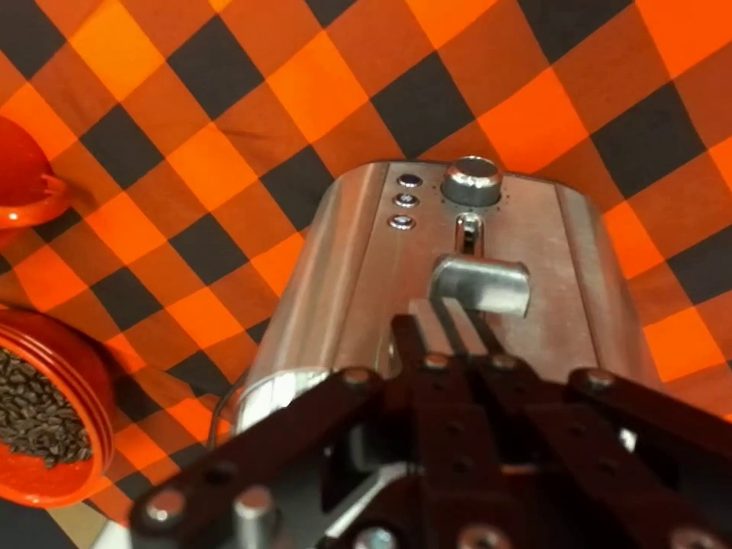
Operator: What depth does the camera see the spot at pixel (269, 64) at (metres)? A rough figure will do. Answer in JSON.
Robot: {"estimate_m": 0.31}
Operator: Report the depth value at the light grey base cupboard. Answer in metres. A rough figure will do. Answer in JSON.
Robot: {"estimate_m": null}
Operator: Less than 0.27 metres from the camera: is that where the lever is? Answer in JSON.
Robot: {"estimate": true}
